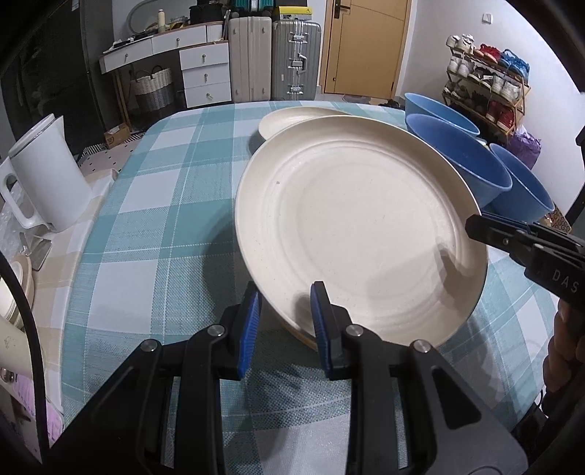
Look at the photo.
the depth at the spot at column 405, row 179?
Options: 0.020 meters | 0.084 meters | 0.173 meters | 0.040 meters
0.173 meters
the depth at the spot at column 332, row 71?
Options: 0.422 meters | 0.202 meters | 0.881 meters | 1.840 meters
1.840 meters
the depth at the spot at column 170, row 146?
Options: 0.038 meters | 0.332 meters | 0.161 meters | 0.078 meters
0.332 meters
